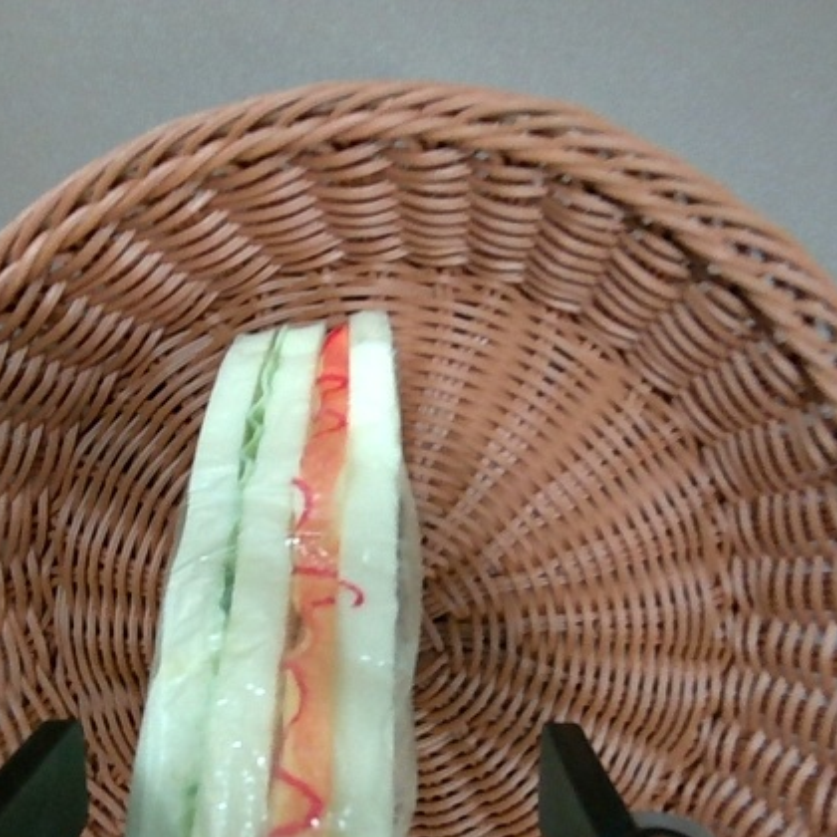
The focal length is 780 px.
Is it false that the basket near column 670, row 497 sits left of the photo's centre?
yes

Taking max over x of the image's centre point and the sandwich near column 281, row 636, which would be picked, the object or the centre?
the centre

